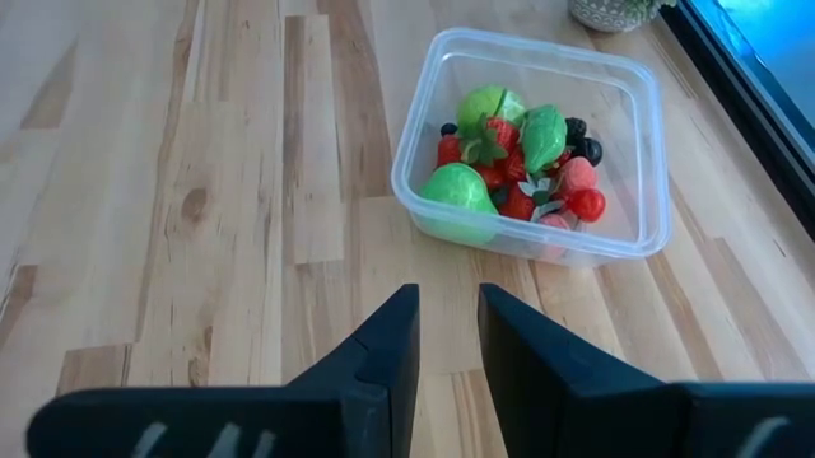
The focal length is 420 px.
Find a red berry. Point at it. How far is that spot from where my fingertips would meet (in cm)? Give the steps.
Where the fingertips would meet: pixel (452, 302), depth ≈ 10.9 cm
Red berry: pixel (587, 199), depth ≈ 30.4 cm
Forward = object depth - fingertip depth = 30.4 - 10.9 = 19.5 cm
Right of the fingertips ≈ 11.8 cm
Down from the fingertips ≈ -4.2 cm
Distance = √(forward² + right² + down²) = √(19.5² + 11.8² + (-4.2)²) = 23.2 cm
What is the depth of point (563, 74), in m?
0.337
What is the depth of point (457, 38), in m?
0.321
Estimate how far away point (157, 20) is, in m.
0.388
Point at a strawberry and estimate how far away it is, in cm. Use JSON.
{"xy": [448, 144], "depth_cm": 31.8}
